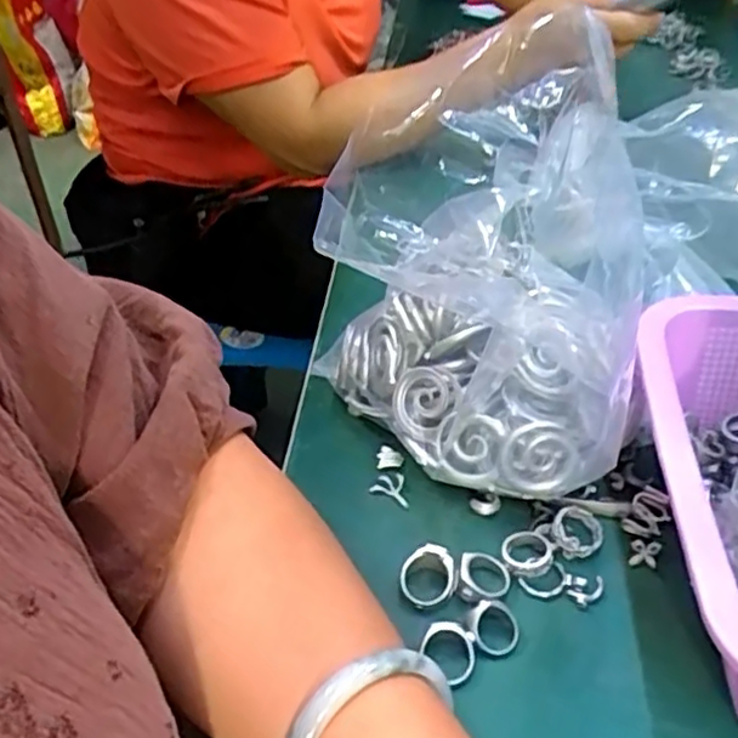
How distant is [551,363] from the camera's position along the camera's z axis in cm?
36.0

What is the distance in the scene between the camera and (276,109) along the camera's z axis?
0.664 m

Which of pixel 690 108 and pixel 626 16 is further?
pixel 626 16

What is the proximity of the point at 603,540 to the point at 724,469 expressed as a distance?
7.9cm

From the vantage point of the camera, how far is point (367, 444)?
0.423 metres

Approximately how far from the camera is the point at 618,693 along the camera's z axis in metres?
0.308

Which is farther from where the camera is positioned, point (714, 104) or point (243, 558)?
point (714, 104)

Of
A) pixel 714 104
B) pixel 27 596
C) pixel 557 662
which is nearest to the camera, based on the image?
pixel 27 596

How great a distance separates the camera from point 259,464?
328 millimetres

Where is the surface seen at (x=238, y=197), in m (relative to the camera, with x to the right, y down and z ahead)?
(-0.140, -0.185, 0.813)

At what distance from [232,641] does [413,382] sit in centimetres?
17.0

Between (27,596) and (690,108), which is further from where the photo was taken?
(690,108)

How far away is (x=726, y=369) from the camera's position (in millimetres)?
394

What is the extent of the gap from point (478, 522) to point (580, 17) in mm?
479

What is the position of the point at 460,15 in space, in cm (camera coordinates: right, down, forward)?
(12.6, -48.6, 103.8)

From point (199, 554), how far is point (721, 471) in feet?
0.868

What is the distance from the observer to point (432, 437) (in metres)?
0.382

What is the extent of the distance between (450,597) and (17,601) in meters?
0.197

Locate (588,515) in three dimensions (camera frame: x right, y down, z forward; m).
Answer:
(0.107, 0.072, 0.370)

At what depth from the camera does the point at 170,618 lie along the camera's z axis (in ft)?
0.913

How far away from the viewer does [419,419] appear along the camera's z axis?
38.8 cm

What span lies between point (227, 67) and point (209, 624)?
0.518 metres

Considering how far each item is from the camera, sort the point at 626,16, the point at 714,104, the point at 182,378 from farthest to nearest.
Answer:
the point at 626,16
the point at 714,104
the point at 182,378
